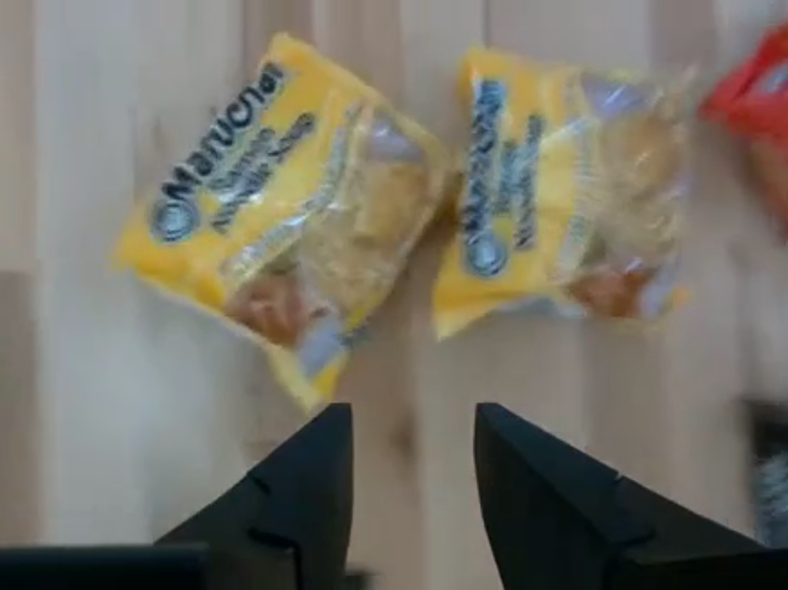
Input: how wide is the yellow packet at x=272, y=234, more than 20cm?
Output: no
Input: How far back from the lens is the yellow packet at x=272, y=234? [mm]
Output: The camera sees the yellow packet at x=272, y=234 at a depth of 247mm.
